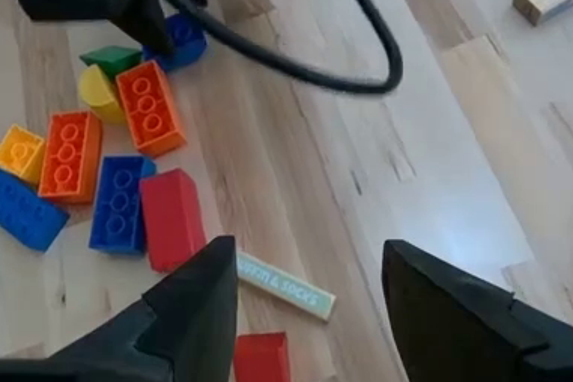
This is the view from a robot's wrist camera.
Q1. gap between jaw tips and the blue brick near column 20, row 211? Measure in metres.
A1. 0.292 m

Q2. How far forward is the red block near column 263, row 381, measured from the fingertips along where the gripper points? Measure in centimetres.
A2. 12.3 cm

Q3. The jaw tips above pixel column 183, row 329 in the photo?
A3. yes

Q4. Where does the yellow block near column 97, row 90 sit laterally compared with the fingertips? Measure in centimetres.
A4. left: 13.1 cm

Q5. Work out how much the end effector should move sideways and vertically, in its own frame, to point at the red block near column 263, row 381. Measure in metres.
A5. left: 0.012 m / down: 0.151 m

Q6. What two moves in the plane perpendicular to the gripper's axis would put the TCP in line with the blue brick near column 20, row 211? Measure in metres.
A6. left: 0.182 m / down: 0.087 m

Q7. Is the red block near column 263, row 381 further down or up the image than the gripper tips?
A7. down

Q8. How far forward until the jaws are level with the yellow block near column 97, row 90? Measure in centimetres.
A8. 25.2 cm

